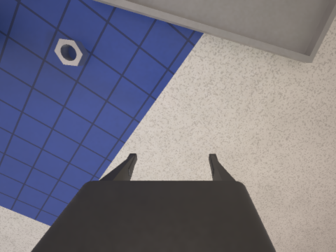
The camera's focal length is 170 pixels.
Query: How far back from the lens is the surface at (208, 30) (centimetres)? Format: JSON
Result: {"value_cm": 17.1}
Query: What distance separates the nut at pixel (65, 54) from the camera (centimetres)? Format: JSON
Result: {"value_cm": 20.4}
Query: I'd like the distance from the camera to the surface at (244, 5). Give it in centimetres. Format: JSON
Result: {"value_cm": 16.7}
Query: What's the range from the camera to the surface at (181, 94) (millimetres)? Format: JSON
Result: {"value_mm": 214}
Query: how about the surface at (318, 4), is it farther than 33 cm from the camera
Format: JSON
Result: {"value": false}
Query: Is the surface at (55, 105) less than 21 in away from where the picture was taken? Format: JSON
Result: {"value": true}
